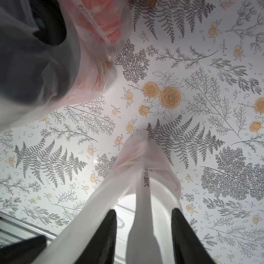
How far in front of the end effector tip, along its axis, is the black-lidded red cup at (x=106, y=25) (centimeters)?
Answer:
I'd say 17.5 cm.
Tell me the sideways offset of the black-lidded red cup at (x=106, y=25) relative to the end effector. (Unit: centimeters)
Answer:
About 5.0 cm left, I think.
